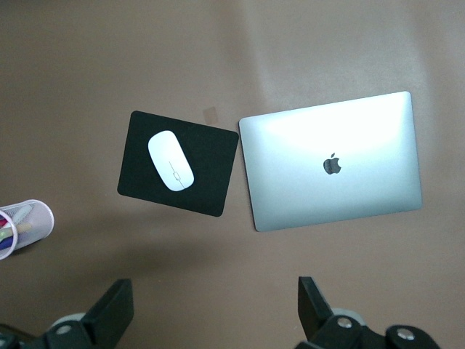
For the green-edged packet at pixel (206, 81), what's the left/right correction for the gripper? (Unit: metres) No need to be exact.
can't see any green-edged packet

